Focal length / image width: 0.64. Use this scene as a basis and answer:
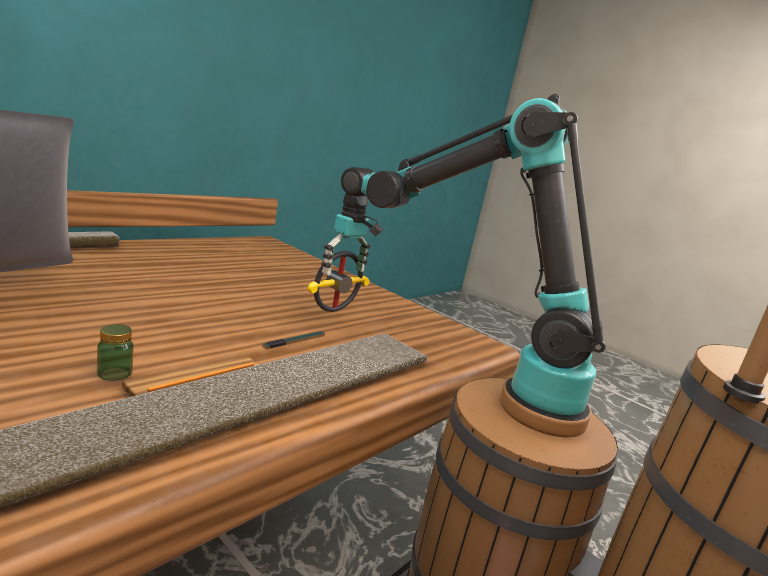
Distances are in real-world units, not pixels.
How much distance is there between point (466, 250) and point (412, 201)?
103.0 centimetres

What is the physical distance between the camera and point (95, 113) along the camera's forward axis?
207.1cm

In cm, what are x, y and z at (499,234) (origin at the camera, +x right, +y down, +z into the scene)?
(102.6, -47.5, 446.4)

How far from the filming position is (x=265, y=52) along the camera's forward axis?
99.45 inches

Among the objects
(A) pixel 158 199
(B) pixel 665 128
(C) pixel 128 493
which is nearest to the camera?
(C) pixel 128 493

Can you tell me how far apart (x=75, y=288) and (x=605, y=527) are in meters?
2.032

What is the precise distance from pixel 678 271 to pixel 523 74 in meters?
1.994

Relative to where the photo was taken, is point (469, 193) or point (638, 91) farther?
point (469, 193)

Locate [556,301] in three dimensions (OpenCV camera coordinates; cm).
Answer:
(36.3, 2.8, 105.8)

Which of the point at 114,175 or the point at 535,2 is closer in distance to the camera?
the point at 114,175

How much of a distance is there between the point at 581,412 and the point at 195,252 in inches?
59.21

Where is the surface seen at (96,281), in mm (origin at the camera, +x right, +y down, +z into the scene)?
(-857, -19, 1498)

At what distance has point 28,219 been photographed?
125.0 centimetres

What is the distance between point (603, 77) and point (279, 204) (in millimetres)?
2642

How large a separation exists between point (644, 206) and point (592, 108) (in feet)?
2.796

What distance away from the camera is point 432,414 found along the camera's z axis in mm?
1292

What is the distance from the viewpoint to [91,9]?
1.943 m

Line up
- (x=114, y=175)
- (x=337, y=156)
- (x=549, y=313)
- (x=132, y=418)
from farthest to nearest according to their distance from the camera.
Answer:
(x=337, y=156), (x=114, y=175), (x=549, y=313), (x=132, y=418)

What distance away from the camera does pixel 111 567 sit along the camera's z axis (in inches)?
28.23

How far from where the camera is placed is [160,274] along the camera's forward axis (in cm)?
165.5

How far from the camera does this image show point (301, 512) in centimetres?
172.5

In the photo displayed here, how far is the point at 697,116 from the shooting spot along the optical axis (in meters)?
3.394

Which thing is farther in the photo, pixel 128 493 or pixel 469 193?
pixel 469 193
